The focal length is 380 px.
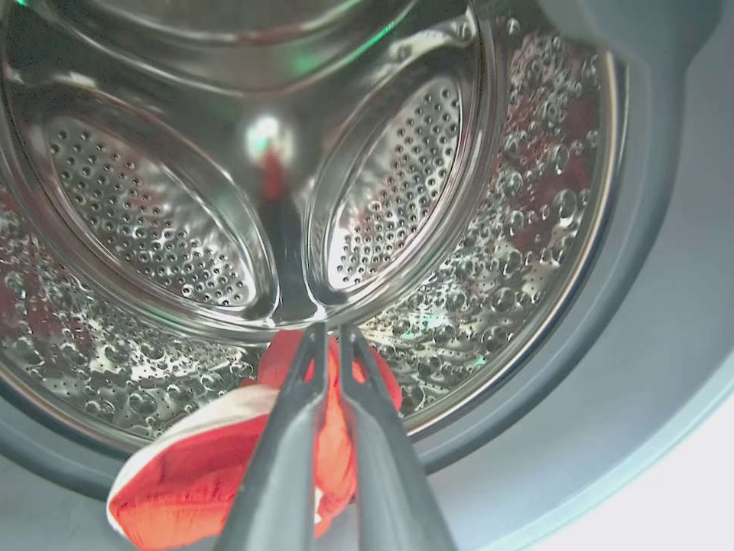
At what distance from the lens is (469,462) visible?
189 millimetres

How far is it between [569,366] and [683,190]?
0.084 meters

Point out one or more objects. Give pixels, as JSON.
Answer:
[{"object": "grey rubber ring", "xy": [657, 253]}, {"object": "red garment", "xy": [196, 489]}, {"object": "steel drum", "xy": [144, 213]}]

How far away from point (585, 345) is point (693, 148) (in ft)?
0.284

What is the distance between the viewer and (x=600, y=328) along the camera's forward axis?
16.2cm

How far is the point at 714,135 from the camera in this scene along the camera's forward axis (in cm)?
10.6

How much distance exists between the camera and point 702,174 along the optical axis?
114 mm

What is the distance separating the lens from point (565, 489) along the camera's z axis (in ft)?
0.536

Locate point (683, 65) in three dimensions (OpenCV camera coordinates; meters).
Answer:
(0.084, -0.056, 0.102)

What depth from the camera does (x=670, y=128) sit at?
116 mm

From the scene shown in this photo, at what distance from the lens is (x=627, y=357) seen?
0.153m

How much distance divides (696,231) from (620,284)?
0.035 metres

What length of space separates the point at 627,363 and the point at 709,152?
0.081 m

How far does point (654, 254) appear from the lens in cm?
13.7

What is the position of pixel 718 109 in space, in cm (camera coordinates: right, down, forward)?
(9.1, -4.3, 10.1)
